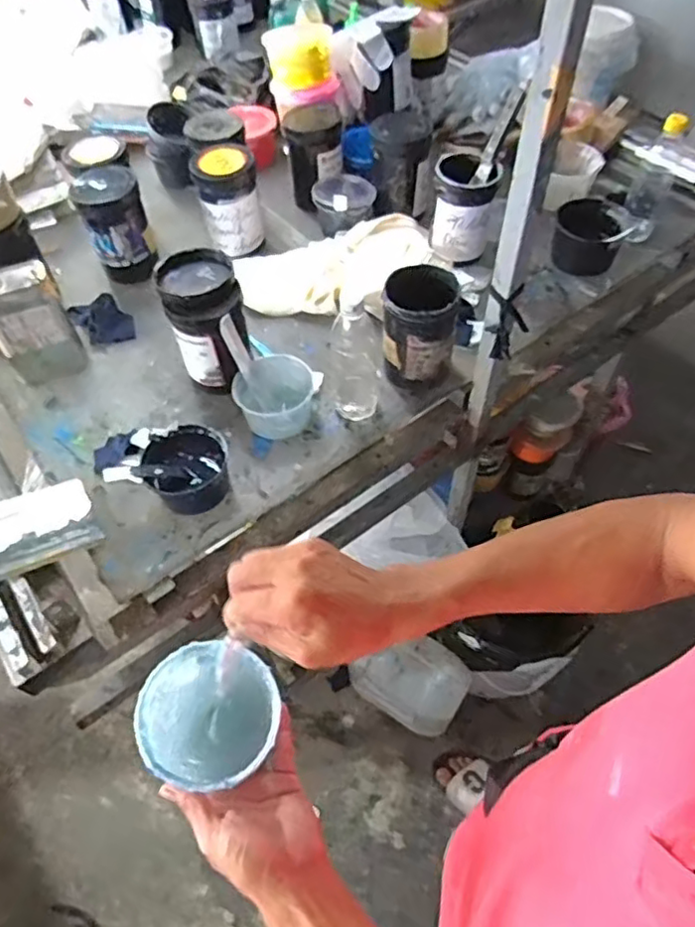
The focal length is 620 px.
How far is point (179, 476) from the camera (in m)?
0.81
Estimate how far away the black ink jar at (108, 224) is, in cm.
109.6
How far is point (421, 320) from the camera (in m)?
0.86
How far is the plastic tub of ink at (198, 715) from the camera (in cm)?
52.9
